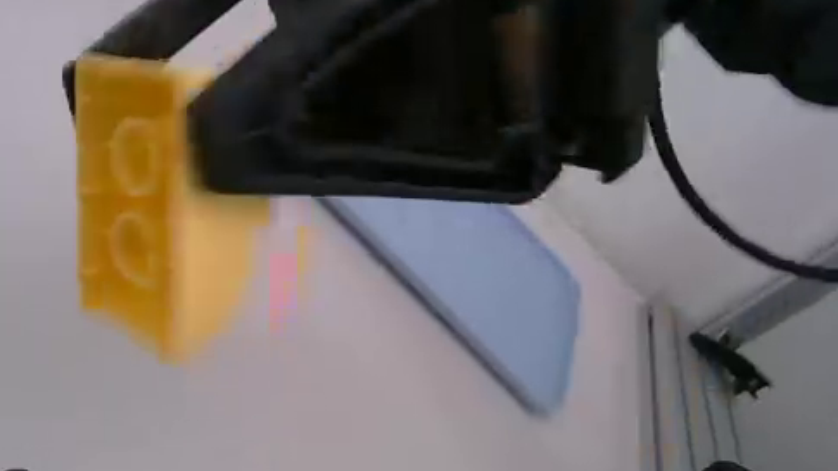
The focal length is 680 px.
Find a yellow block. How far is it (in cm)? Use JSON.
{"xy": [166, 244], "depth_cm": 9.7}
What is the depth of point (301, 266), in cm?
45.8
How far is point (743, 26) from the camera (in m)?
0.192
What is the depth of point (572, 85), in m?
0.135
